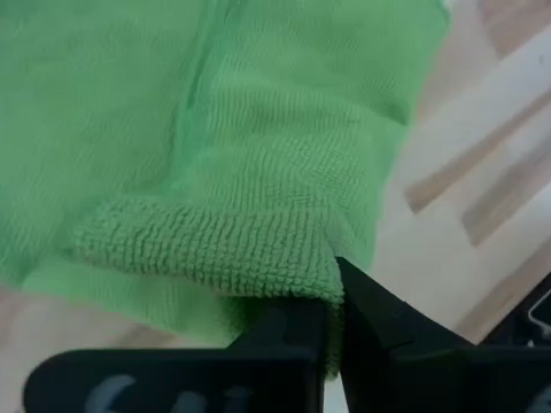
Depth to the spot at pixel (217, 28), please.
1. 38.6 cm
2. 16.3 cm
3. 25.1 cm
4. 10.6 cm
2.
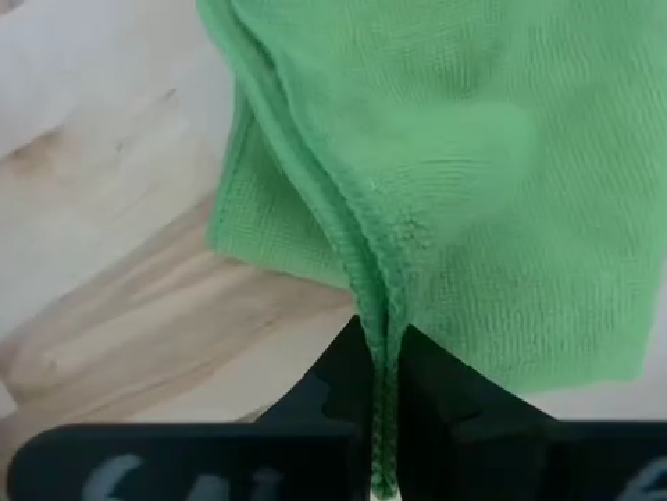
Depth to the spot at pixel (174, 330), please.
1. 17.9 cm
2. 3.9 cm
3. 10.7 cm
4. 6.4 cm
1.
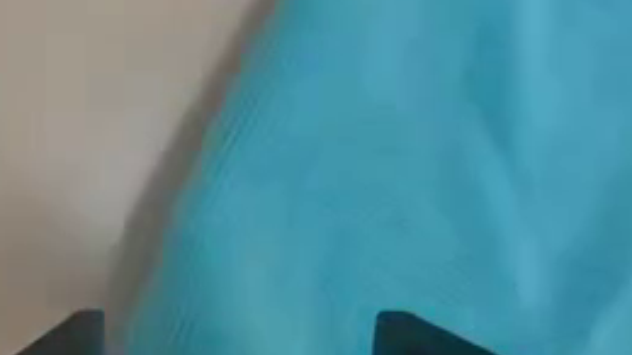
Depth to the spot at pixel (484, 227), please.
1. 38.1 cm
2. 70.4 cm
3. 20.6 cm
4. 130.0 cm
3.
